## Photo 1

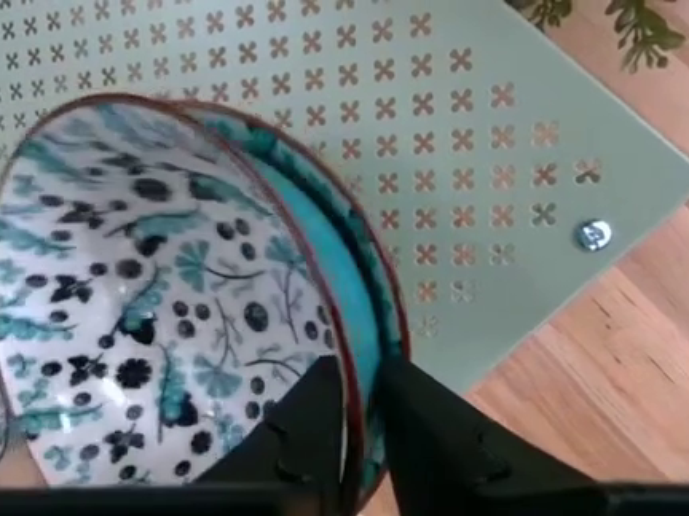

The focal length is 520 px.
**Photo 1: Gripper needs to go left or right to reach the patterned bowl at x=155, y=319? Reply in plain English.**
Looks like left.

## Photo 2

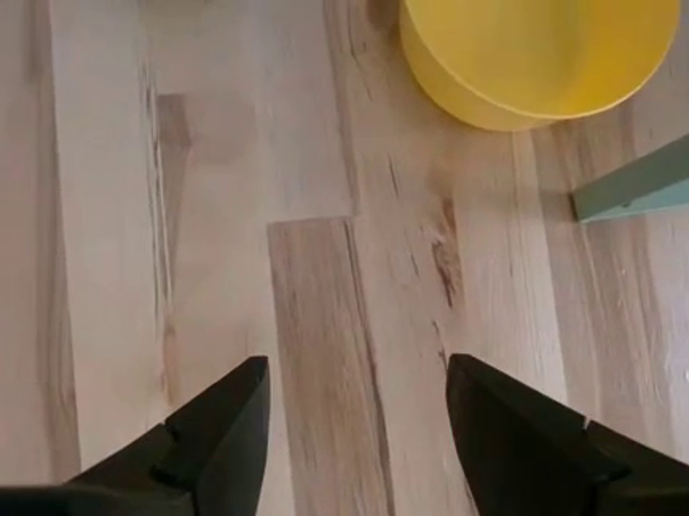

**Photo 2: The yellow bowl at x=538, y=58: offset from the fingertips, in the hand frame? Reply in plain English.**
97 mm to the right, 73 mm up and 180 mm forward.

